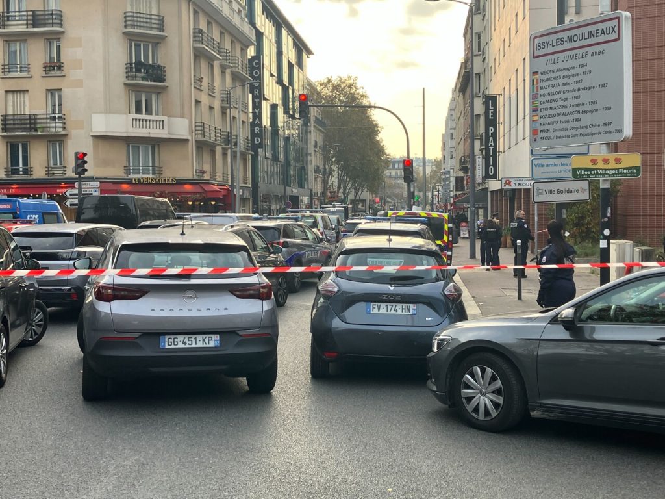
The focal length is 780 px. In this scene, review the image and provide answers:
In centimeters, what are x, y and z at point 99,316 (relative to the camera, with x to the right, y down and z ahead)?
(-200, 57, 666)

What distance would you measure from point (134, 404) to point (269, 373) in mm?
1239

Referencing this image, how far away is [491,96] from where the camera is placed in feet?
128

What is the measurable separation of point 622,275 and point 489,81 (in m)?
37.4

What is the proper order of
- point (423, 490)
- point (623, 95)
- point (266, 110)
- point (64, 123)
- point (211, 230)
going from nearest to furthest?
1. point (423, 490)
2. point (211, 230)
3. point (623, 95)
4. point (64, 123)
5. point (266, 110)

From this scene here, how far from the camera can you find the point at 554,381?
581cm

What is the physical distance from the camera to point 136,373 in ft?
21.7

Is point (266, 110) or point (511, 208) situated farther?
point (266, 110)

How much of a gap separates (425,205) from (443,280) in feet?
144

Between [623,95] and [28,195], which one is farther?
[28,195]

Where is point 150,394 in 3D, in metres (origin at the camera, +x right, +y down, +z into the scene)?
(-1.74, 1.38, 7.42)

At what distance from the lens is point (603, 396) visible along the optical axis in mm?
5582

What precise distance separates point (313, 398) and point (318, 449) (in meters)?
1.65

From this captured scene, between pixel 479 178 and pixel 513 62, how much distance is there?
47.9ft

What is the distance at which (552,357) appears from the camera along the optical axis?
5.81 metres

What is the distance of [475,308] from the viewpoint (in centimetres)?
1391

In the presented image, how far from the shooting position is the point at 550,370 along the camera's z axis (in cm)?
582

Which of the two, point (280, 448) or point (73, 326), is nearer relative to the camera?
point (280, 448)

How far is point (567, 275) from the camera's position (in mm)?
9820

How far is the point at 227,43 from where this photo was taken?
188 ft

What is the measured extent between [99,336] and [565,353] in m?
3.82

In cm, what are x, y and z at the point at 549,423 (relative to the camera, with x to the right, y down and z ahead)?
(179, 143, 640)

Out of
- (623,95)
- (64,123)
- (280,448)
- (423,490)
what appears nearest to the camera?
(423,490)
